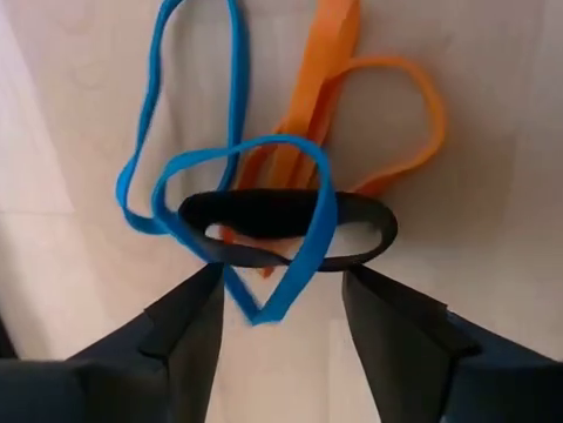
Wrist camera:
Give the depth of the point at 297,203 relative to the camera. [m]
0.101
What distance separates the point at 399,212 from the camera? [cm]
11.0
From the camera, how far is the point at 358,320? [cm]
10.0
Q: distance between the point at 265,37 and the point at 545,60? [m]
0.064
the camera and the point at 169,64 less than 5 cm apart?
No.
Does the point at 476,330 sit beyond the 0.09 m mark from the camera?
No.
